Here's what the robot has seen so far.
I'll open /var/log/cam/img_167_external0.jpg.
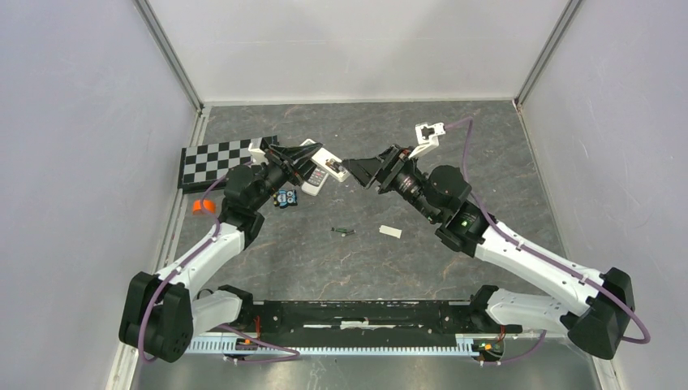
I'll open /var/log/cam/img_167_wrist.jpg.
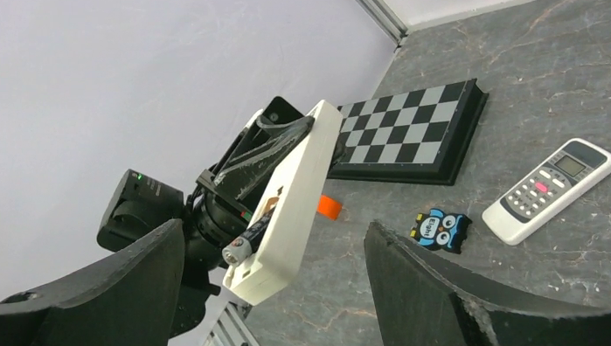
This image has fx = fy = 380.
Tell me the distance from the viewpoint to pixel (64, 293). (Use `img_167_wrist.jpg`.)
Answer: 0.07 metres
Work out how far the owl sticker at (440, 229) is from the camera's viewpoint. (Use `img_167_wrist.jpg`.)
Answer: 0.49 metres
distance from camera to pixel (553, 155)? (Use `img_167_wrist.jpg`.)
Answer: 0.44 metres
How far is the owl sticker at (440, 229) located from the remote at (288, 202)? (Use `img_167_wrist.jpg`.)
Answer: 0.37 metres
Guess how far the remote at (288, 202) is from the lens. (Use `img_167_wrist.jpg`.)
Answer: 0.18 metres
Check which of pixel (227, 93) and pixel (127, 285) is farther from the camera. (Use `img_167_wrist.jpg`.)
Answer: pixel (227, 93)
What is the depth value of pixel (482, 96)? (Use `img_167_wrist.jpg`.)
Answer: 0.58 metres
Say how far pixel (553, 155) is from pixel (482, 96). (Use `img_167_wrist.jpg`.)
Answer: 0.16 metres
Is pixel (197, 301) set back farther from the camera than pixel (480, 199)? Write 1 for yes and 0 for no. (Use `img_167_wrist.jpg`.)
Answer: 0
